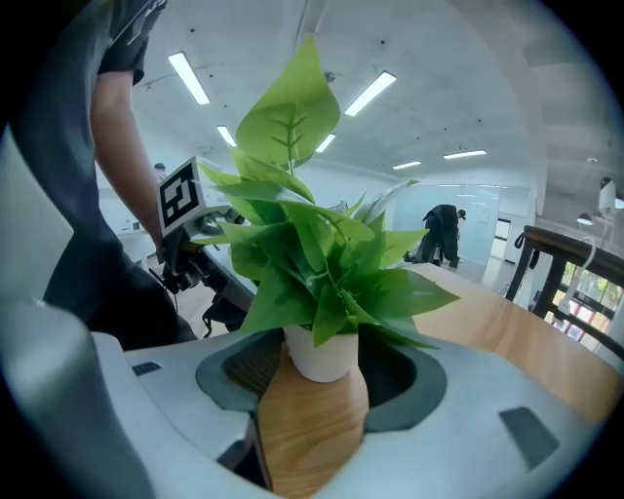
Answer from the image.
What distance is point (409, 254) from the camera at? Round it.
68 in
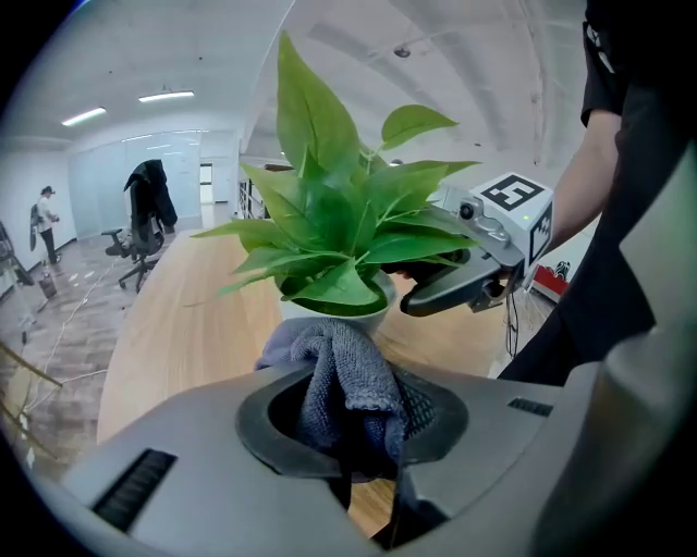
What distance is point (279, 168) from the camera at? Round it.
26 in
